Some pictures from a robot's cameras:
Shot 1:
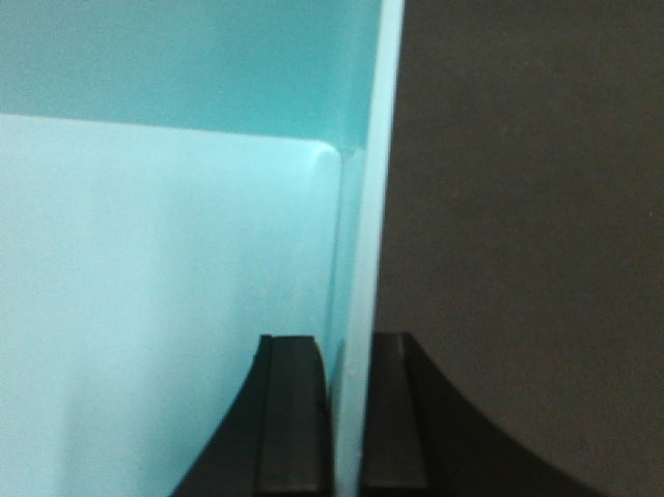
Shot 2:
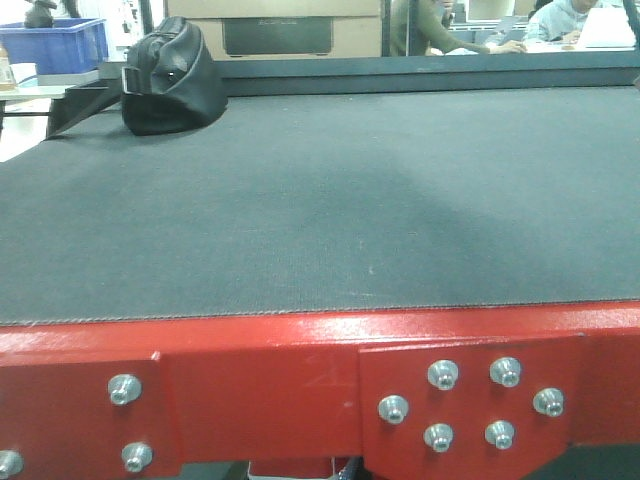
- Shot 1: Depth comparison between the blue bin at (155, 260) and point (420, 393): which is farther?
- the blue bin at (155, 260)
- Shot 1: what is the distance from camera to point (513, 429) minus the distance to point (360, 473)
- 337 mm
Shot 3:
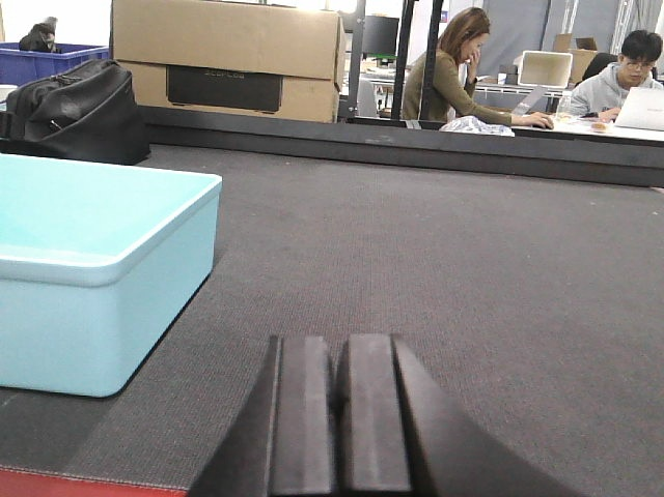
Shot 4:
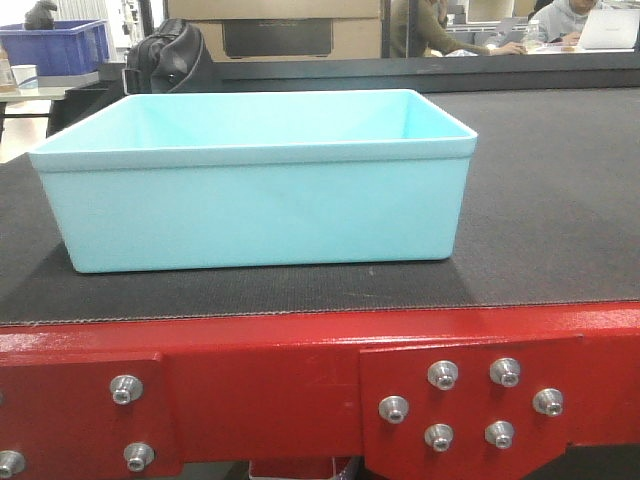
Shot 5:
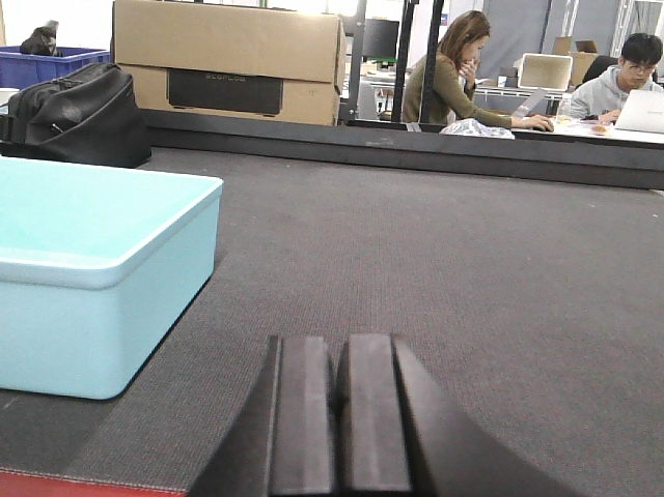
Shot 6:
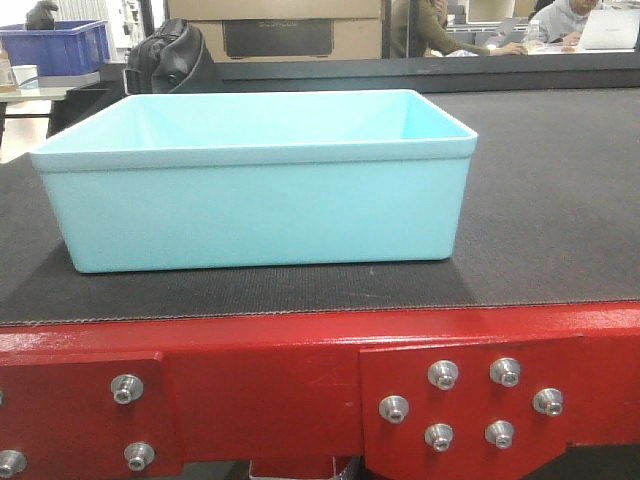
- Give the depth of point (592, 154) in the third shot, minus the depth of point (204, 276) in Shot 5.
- 527 mm
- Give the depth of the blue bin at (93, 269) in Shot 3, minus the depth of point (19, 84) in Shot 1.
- 78 mm
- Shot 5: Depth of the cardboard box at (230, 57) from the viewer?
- 1013 mm
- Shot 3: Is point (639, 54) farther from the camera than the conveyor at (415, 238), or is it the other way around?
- point (639, 54)
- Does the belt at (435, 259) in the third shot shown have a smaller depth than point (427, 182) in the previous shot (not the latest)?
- yep
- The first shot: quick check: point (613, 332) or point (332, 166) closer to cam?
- point (332, 166)
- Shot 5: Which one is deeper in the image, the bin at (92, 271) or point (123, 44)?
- point (123, 44)
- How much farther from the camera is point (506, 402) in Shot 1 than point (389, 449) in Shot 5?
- 349 mm
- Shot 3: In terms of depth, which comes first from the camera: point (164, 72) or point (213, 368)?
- point (213, 368)
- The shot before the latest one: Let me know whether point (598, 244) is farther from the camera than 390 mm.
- yep
